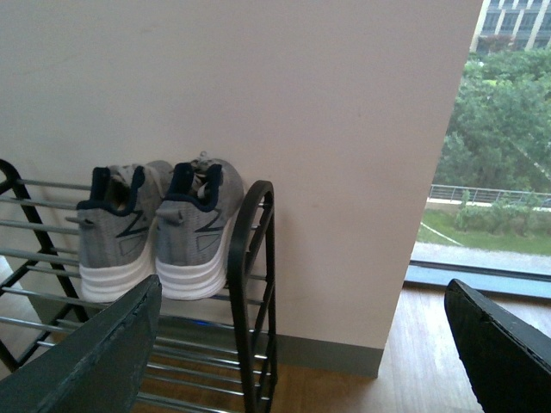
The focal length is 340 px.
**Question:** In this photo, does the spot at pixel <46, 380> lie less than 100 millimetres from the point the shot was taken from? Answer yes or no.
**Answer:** Yes.

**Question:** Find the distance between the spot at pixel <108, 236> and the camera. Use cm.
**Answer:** 37.6 centimetres.

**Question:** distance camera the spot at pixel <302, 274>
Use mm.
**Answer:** 633 millimetres.

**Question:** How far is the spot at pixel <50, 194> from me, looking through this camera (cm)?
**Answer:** 61.6 centimetres.

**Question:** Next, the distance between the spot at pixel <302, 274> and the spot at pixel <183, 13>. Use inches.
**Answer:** 17.8 inches.

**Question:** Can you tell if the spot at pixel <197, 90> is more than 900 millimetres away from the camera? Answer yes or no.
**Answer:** No.

